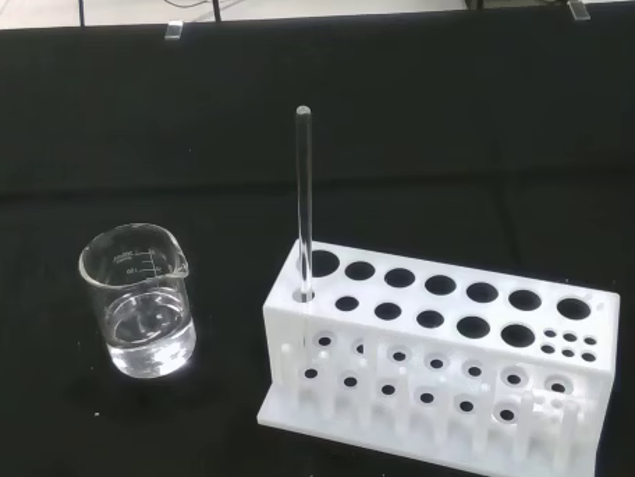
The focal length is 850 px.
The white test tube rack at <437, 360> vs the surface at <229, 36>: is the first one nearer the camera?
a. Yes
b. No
a.
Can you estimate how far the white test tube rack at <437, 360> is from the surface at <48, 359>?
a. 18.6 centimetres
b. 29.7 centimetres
b.
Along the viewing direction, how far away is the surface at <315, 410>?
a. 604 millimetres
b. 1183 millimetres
a.
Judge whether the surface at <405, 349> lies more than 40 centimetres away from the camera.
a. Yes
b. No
a.
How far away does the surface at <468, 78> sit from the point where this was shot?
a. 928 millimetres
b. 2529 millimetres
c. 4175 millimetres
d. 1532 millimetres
a.
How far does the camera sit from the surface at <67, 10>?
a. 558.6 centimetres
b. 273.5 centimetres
b.
